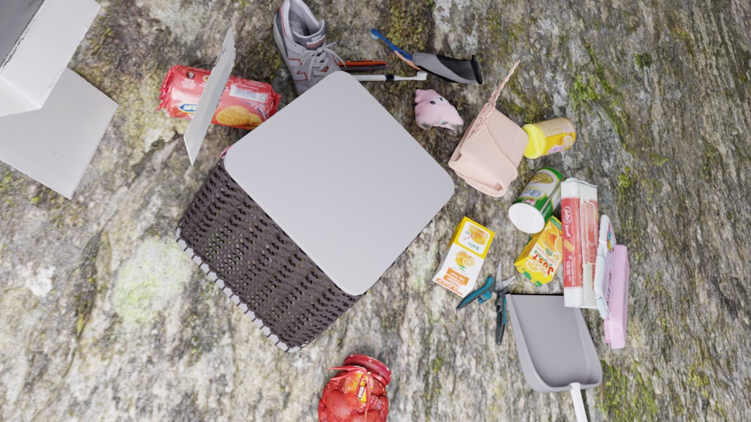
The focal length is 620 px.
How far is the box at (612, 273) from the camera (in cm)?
107.4
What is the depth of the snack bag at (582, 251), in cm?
108.7
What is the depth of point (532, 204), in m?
1.091
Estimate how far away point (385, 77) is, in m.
1.117
